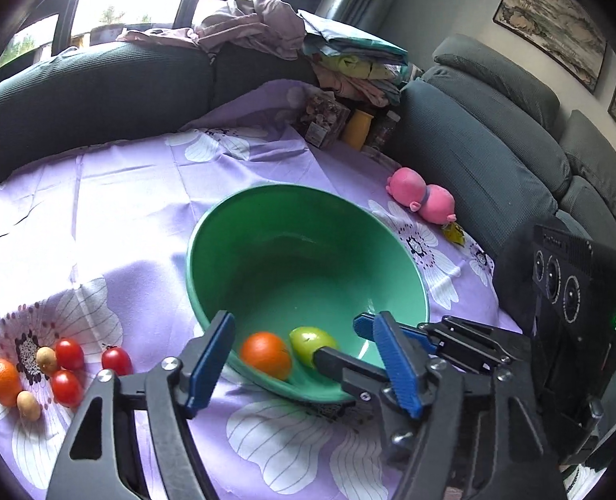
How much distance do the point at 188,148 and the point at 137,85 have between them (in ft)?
0.665

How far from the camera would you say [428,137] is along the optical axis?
605 mm

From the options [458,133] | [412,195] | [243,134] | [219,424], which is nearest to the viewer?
[219,424]

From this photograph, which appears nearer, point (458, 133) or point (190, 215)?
point (190, 215)

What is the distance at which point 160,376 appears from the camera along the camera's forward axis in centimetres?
6.3

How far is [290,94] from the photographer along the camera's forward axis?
0.491 m

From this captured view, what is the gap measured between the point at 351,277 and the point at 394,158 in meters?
0.550

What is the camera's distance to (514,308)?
0.445m

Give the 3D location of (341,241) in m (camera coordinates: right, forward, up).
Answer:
(0.038, 0.278, 0.010)

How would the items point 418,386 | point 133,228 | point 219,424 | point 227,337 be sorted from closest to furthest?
point 418,386, point 227,337, point 219,424, point 133,228

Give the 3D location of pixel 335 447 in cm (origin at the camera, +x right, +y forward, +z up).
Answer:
(2.1, 13.9, -14.9)

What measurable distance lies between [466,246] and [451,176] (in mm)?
200

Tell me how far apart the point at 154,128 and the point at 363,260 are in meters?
0.474

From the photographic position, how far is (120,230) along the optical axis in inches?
8.65

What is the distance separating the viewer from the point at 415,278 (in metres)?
0.218

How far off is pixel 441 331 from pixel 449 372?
79mm

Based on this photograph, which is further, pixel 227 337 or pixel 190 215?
pixel 190 215

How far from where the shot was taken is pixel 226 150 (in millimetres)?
366

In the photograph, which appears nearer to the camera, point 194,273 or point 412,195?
point 194,273

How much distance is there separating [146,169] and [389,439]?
0.411 meters

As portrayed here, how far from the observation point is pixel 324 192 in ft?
0.845

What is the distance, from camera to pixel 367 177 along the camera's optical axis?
0.540 meters

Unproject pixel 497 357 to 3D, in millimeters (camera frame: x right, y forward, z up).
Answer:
(114, 103, -64)
